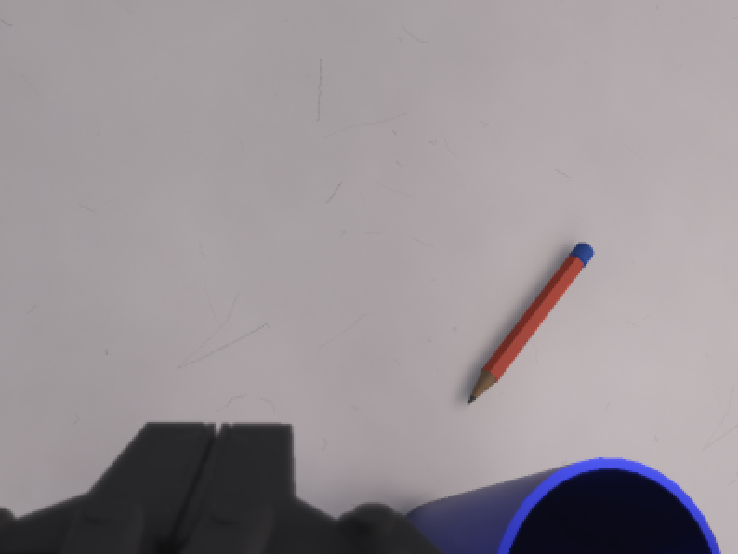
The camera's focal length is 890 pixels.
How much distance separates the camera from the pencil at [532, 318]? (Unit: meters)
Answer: Approximately 0.362m
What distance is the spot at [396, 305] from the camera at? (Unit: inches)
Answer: Approximately 13.8in
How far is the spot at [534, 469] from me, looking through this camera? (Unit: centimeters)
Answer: Approximately 35.6cm
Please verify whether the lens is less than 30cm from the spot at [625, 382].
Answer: No
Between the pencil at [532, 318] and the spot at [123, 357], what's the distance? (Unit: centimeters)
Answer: Approximately 16.2cm
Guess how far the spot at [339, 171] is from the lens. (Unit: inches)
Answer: Approximately 13.9in
